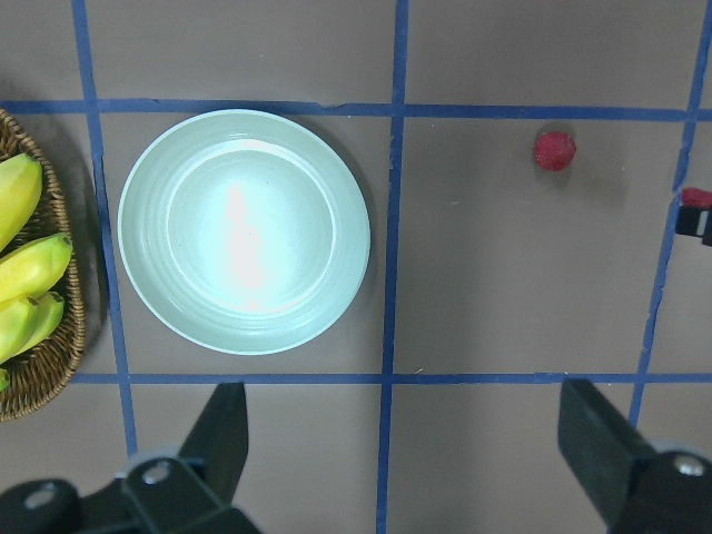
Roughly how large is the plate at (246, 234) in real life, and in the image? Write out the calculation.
True size ~ 19.5 cm
Edges: (118, 232), (368, 232)
Size in the image = 368 - 118 = 250 px
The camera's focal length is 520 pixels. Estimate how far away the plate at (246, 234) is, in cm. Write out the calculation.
Depth = focal length * true size / size in the image = 520 * 19.5 / 250 = 40.6 cm
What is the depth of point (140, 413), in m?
0.477
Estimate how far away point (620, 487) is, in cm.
10.9
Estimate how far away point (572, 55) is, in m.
0.400
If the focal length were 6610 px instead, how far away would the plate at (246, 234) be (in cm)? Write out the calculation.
Depth = focal length * true size / size in the image = 6610 * 19.5 / 250 = 515.6 cm
